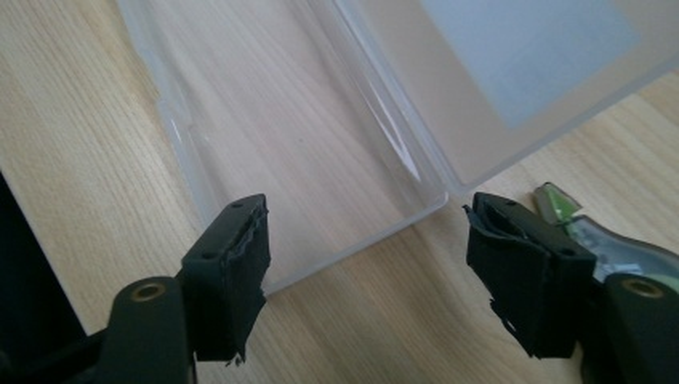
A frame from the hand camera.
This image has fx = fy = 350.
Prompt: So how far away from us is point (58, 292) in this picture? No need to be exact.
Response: 14 centimeters

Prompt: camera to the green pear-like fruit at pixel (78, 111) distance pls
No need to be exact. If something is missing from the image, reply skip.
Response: skip

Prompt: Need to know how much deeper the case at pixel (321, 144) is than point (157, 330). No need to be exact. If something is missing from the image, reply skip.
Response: 8 centimeters

